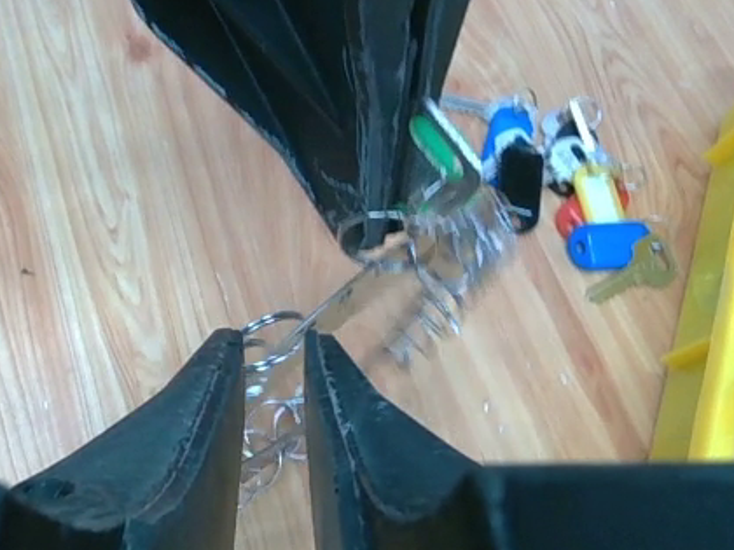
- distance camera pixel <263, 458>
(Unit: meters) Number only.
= 0.286
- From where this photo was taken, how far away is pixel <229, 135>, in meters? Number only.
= 0.345
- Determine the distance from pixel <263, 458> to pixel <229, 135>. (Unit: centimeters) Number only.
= 15.0
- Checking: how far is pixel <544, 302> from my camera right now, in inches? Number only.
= 13.9
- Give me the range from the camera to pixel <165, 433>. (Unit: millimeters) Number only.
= 90
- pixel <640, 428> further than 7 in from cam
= yes
